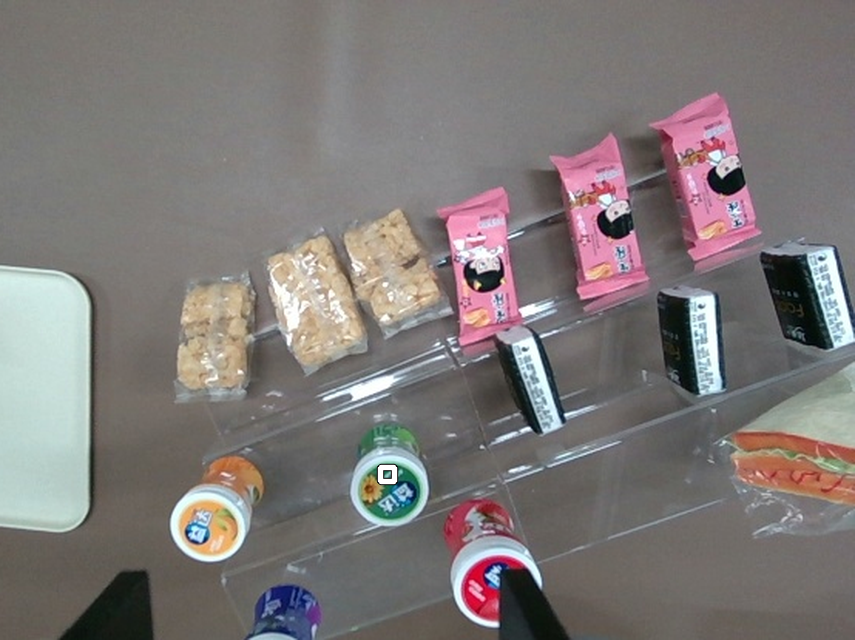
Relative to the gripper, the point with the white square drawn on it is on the right.
